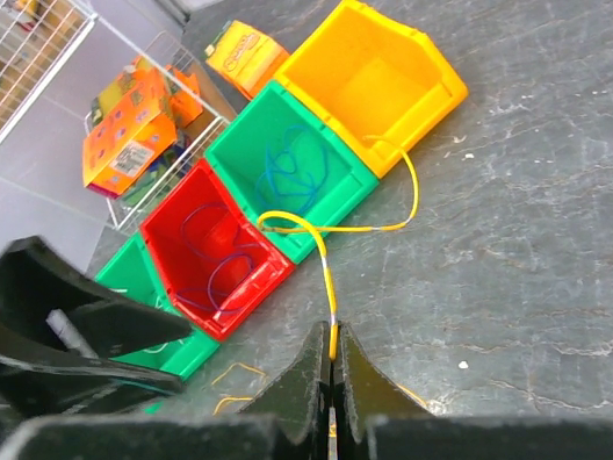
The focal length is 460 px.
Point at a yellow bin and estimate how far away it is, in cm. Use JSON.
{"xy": [367, 72], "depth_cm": 54.5}
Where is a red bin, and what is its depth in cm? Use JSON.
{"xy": [207, 246], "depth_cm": 58.7}
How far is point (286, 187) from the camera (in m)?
0.55
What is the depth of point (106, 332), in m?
0.32
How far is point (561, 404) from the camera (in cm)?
33.1
